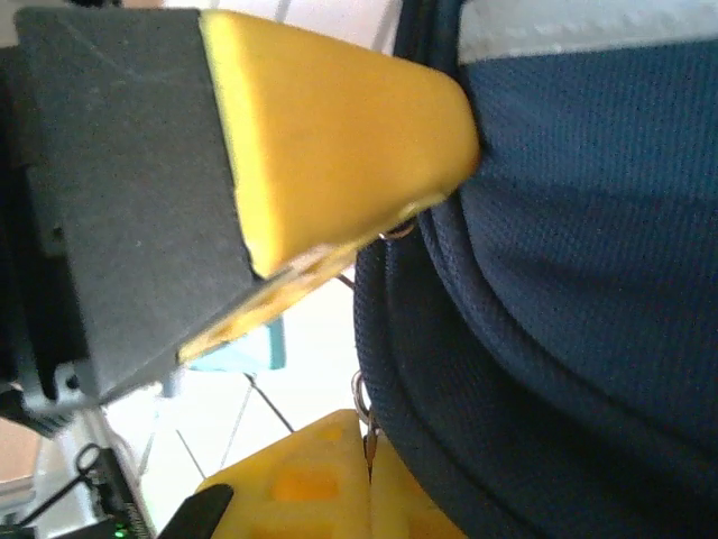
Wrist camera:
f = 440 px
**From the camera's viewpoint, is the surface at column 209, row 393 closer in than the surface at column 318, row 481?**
nope

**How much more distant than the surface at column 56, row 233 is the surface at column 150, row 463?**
~32.8cm

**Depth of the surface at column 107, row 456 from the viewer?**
~45.4cm

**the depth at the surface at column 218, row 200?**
~5.5cm

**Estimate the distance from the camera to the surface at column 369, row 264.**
~10.0cm

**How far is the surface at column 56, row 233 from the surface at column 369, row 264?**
~5.9cm

